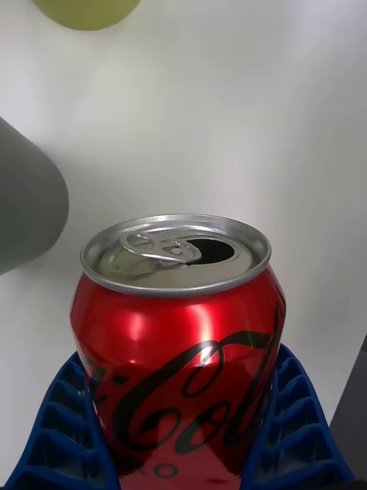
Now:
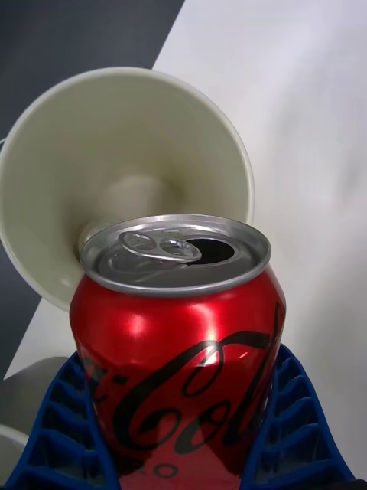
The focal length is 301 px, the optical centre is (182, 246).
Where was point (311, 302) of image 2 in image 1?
[306, 56]
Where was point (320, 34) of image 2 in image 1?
out of view
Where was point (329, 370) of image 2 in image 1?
[331, 141]
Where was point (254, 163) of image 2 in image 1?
out of view
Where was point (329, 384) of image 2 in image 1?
[331, 159]
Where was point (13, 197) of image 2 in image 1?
out of view
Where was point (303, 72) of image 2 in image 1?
out of view
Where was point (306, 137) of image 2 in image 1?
out of view
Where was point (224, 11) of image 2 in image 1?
out of view
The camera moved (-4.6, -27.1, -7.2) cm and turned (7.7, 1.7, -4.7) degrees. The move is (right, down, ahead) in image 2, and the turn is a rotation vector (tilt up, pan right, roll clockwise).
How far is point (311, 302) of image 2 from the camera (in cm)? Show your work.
Same point in image 1: (306, 56)
Lens distortion: small
With the camera's turn undone = (306, 56) rotated by (-7.7, -1.7, 4.7) degrees = (300, 119)
Disparity in y = 119 - 302 = -183 px
Pixels from centre = 119 - 246 = -127 px
Depth = (focal length * move down - pixels from centre * move ahead) / disparity = (301 * (-27.1) - (-127) * (-7.2)) / (-183) = (-8157.1 - 914.4) / (-183) = -9071.5 / (-183) = 49.6 cm
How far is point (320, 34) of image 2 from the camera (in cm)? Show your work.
Same point in image 1: out of view, so can't triangulate
Depth: about 51.9 cm
